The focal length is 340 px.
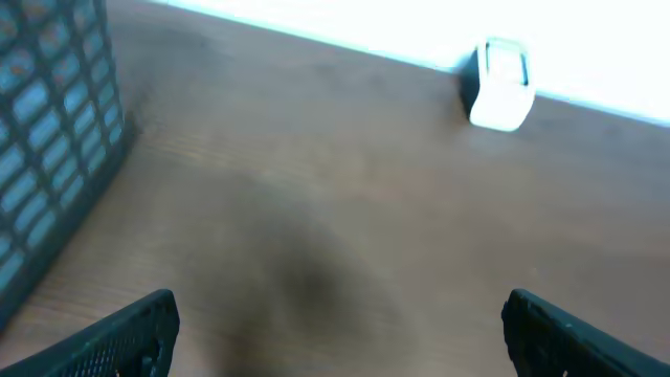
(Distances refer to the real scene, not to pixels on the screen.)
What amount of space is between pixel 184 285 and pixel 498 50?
53.8 centimetres

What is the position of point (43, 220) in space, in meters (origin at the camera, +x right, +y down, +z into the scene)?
(-0.220, 0.023, 0.252)

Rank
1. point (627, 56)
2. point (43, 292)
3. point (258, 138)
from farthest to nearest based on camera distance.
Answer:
1. point (627, 56)
2. point (258, 138)
3. point (43, 292)

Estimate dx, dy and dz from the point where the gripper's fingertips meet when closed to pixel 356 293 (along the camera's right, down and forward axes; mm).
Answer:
(19, 65, 226)

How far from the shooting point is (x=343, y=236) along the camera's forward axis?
14.15 inches

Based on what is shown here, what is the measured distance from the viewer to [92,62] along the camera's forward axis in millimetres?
260

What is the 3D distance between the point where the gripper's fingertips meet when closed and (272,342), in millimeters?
214

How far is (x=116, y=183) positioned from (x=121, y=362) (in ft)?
1.080

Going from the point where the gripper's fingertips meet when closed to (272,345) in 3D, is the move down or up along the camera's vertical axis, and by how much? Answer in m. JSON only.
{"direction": "down", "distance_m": 0.095}

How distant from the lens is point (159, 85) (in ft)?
1.493

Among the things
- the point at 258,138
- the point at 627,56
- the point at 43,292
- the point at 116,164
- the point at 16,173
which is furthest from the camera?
the point at 627,56

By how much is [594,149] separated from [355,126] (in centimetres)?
40.6

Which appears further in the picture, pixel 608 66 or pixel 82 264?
pixel 608 66

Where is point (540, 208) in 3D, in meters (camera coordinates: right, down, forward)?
(0.265, 0.026, 0.441)

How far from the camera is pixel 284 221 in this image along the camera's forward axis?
0.357 m

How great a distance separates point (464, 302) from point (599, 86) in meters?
0.563

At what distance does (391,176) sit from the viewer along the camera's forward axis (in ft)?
1.403

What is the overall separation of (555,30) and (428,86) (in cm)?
23.1

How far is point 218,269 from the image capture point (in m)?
0.310

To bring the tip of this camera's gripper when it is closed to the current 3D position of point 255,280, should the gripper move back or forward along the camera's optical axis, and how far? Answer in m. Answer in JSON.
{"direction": "forward", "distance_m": 0.216}

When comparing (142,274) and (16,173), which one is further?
(142,274)

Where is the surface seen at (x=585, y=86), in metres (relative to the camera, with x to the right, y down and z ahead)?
(0.469, -0.195, 0.636)

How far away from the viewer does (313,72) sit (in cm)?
54.3

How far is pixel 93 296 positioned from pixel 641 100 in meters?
0.904

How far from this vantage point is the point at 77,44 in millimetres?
241

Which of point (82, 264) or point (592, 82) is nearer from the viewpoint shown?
point (82, 264)

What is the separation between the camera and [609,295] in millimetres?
373
